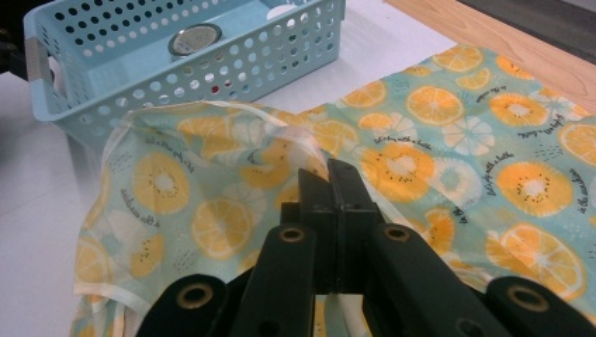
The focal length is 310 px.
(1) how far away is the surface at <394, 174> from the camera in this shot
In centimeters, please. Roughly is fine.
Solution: 25 centimeters
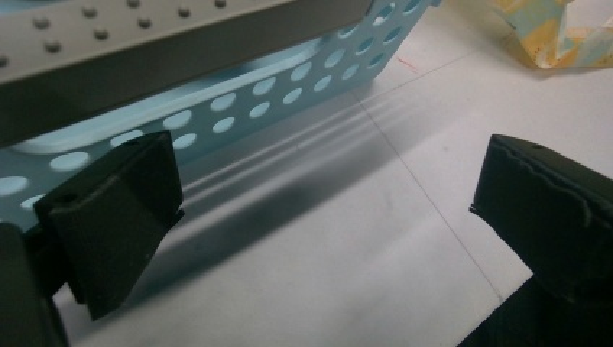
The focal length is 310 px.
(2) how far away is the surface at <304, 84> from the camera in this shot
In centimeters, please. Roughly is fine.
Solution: 12 centimeters
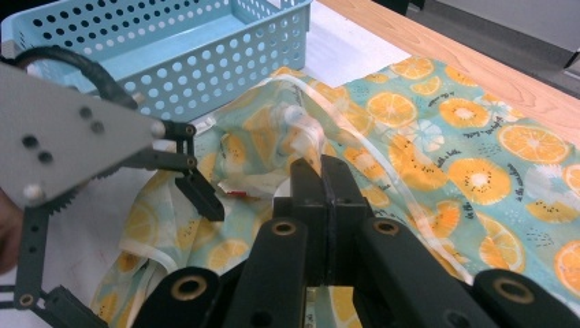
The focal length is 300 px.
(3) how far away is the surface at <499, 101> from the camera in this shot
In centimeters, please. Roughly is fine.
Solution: 30 centimeters
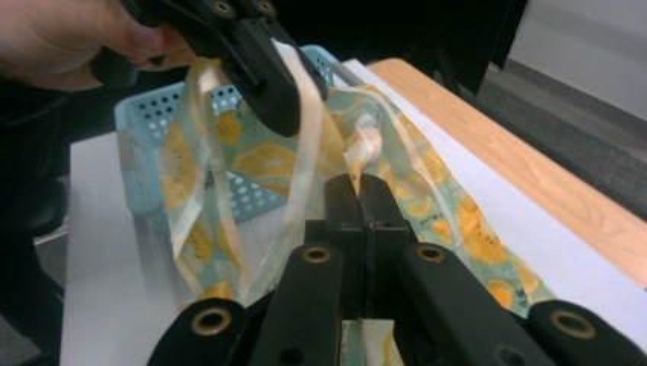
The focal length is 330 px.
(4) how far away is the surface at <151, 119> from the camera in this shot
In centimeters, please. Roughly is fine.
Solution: 46 centimeters
